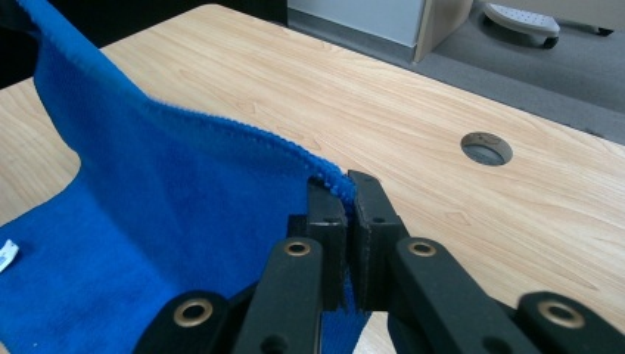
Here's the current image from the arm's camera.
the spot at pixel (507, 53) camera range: 152.6 cm
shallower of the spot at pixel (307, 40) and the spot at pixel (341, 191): the spot at pixel (341, 191)
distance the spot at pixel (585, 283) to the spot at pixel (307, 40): 43.8 cm
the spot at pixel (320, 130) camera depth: 35.3 cm
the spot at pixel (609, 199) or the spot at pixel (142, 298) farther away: the spot at pixel (609, 199)
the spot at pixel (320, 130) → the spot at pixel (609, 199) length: 27.2 cm
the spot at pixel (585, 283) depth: 23.3 cm
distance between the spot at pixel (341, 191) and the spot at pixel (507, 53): 181.1 cm
